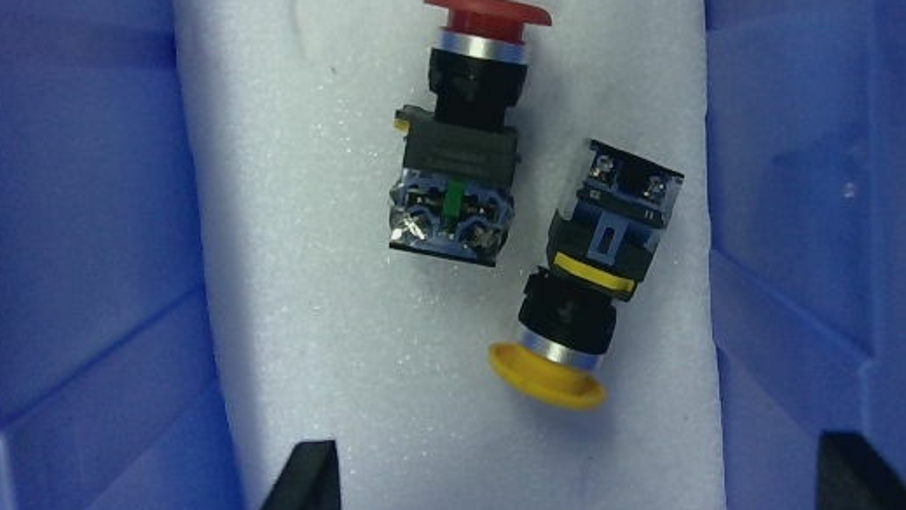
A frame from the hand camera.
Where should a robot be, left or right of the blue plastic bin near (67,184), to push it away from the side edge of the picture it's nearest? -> left
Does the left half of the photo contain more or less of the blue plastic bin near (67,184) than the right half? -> more
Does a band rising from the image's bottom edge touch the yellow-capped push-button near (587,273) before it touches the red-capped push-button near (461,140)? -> yes
